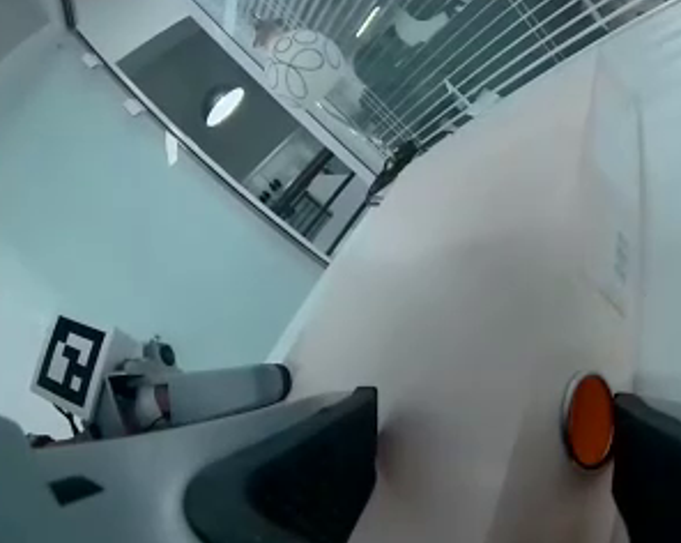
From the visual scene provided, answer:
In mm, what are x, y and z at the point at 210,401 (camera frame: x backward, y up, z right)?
(-229, -81, -84)

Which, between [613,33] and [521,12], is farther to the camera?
[521,12]

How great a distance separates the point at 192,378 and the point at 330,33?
2.168 ft

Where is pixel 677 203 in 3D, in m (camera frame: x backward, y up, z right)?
(-0.112, 0.030, 0.160)

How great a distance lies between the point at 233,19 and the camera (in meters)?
0.738

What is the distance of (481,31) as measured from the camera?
16.81 inches

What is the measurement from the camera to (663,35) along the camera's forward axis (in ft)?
0.632

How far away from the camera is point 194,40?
6.657 feet

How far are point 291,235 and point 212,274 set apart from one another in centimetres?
40.2

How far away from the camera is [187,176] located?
164.7 centimetres

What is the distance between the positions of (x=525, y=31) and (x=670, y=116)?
1.143 ft

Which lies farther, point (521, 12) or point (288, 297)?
point (288, 297)

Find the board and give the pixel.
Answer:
[504,325]

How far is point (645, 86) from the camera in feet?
0.598

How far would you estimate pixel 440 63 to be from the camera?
520mm

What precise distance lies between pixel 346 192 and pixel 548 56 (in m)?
1.878

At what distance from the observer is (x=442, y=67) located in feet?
1.723
